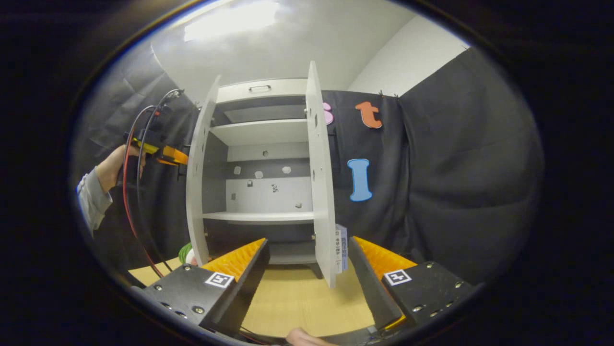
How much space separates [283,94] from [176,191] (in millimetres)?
757

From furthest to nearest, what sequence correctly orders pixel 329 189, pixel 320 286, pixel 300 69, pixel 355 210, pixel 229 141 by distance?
pixel 300 69
pixel 355 210
pixel 229 141
pixel 320 286
pixel 329 189

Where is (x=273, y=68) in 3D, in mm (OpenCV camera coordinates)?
(-452, -1585, 1490)

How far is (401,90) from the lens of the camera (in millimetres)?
901

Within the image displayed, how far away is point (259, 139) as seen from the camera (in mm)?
706

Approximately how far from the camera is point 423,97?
625 millimetres

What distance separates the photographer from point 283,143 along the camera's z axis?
79.2 centimetres

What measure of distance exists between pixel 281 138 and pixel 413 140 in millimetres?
804

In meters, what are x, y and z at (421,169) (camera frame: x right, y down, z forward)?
(0.667, -0.046, 0.723)

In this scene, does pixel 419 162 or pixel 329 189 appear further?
pixel 419 162

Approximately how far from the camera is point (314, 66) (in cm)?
37.0

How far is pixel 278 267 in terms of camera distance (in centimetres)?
65.6

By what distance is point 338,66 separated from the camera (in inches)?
59.73

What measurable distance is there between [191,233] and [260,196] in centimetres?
46.1

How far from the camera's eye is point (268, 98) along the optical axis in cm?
57.7

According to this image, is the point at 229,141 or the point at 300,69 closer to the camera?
the point at 229,141

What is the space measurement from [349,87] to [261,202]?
225.8cm

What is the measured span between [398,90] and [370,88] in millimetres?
552

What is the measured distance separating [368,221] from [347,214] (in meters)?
0.143

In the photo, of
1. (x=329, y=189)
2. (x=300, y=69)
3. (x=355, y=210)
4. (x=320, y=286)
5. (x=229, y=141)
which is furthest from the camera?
(x=300, y=69)

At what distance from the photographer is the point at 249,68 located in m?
1.407

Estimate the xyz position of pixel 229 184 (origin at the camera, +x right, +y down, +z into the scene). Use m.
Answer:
(-0.417, 0.048, 0.735)

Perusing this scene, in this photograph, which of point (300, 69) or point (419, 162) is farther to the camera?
point (300, 69)
